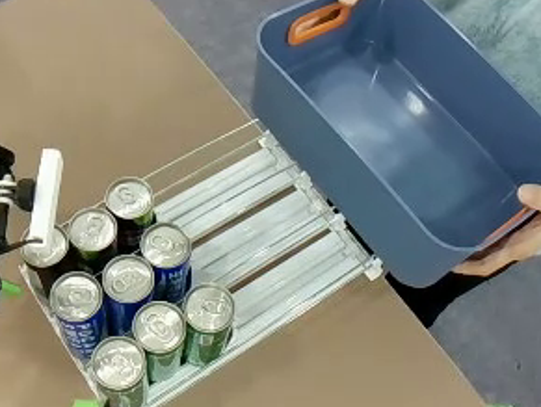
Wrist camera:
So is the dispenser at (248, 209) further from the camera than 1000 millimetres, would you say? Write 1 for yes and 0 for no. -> 0
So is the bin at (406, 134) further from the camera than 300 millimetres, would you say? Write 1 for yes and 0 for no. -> 1
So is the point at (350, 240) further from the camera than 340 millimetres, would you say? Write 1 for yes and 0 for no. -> 1
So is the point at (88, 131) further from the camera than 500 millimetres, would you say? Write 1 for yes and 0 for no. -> 1
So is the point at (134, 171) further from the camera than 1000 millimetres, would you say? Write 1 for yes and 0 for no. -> 0
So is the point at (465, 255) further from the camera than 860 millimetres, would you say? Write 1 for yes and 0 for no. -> 0
